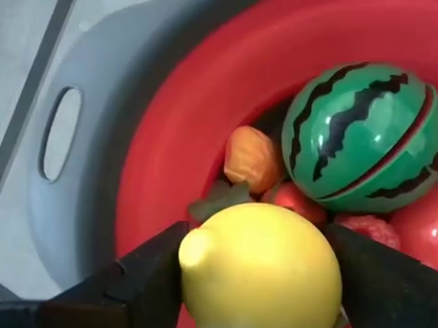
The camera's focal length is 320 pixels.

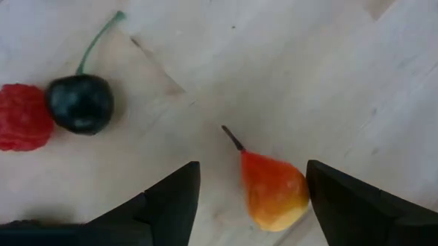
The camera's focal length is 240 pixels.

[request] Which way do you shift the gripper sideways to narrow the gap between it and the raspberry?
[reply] left
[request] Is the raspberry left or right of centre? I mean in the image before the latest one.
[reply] right
